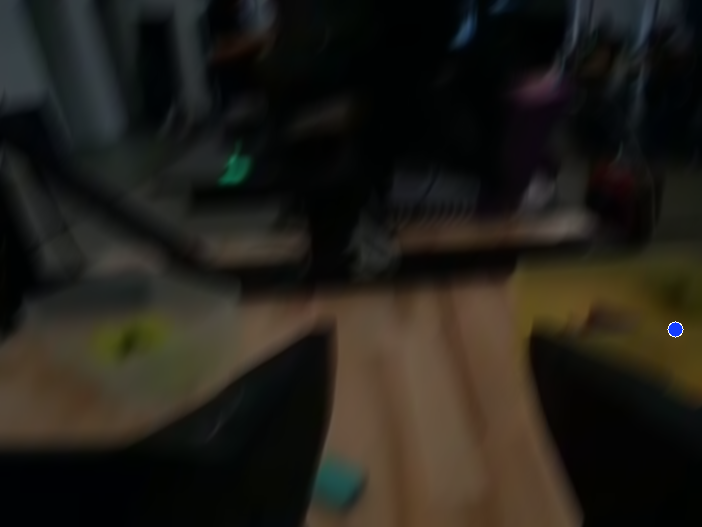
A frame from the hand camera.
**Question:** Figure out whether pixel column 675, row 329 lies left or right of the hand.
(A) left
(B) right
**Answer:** (B)

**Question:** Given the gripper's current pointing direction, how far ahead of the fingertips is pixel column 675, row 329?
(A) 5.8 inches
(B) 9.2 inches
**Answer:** (B)

